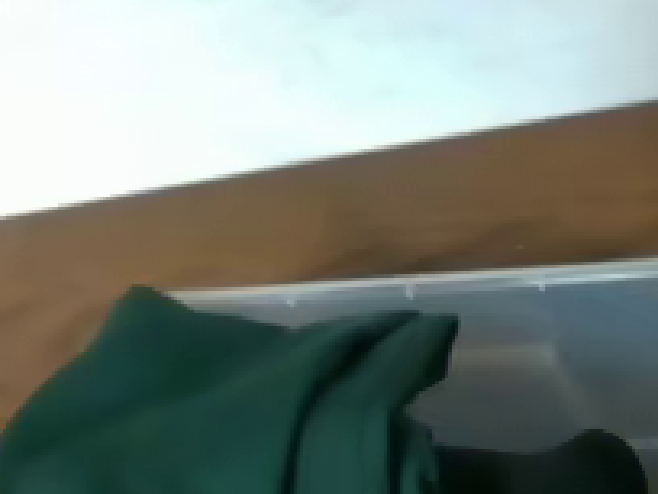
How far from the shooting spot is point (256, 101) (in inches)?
23.36

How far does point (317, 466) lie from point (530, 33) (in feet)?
0.907

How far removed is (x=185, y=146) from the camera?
63.7 cm

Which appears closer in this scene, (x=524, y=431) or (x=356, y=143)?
(x=524, y=431)

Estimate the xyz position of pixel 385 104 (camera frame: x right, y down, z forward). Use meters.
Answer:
(0.033, -0.075, 0.578)

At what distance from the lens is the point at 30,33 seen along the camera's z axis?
1.875 feet

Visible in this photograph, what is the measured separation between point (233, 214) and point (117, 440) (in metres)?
0.278

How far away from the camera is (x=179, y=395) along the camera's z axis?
15.25 inches

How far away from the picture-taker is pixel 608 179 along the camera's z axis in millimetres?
534

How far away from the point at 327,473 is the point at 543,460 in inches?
2.82

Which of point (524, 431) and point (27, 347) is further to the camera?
point (27, 347)

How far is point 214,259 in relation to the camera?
626 millimetres

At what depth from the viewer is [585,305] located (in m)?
0.372

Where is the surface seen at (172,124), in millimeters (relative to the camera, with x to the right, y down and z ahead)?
(-86, -68, 621)

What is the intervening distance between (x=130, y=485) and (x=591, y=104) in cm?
32.4

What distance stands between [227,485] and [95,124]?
33.5 centimetres

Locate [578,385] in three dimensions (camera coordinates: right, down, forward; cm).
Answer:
(10.2, 5.6, 41.4)

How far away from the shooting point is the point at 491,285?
0.382 metres

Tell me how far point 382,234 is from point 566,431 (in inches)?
6.96

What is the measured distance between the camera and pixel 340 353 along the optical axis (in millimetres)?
348
